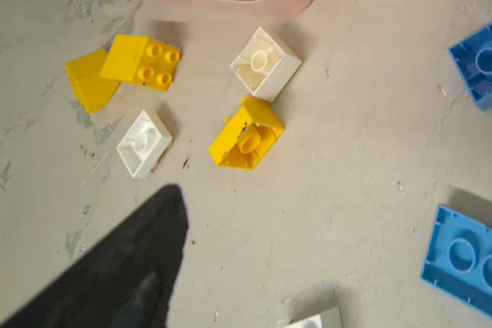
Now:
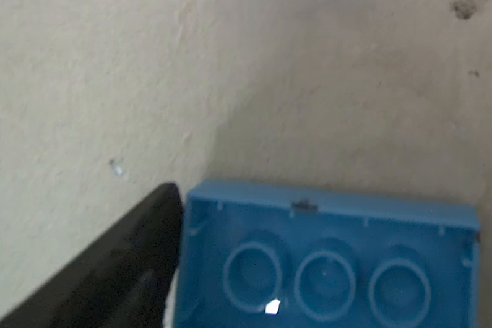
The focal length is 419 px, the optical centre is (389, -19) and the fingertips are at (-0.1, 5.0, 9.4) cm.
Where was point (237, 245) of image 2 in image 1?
[456, 237]
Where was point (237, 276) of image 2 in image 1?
[453, 251]
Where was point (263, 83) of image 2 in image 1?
[475, 165]
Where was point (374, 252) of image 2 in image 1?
out of view
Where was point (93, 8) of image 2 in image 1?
[401, 106]
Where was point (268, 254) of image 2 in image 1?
[470, 246]
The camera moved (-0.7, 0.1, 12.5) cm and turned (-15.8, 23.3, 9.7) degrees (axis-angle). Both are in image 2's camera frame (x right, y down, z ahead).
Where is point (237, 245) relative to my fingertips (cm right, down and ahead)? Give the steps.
Same point in image 1: (456, 237)
Lens distortion: small, but non-square pixels can throw off triangulation
Depth by eye ≈ 9.3 cm
Right of the camera ≈ -3.4 cm
Down from the camera ≈ 5.5 cm
From the fingertips = (right, down, depth) − fingertips = (-3.4, 5.5, 9.3) − (-0.1, 5.0, 9.4) = (-3.3, 0.5, -0.1) cm
Between the fingers? maybe
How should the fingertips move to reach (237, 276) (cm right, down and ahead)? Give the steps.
Same point in image 1: (453, 251)
Lens distortion: small
Without the rotation = (453, 251) rotated by (15.8, -23.3, -9.7) degrees = (313, 110)
Shift in y = 110 − 276 = -166 px
Pixels from centre = 110 − (-19) = 129 px
Depth = (focal length × move down − pixels from centre × move ahead) ÷ shift = (419 × 0.1 − 129 × 12.5) ÷ (-166) = (41.9 − 1612.5) ÷ (-166) = -1570.6 ÷ (-166) = 9.5 cm
Right of the camera ≈ -3.5 cm
Down from the camera ≈ 6.3 cm
From the fingertips = (right, down, depth) − fingertips = (-3.5, 6.3, 9.5) − (-0.1, 5.0, 9.4) = (-3.4, 1.3, 0.1) cm
Between the fingers? maybe
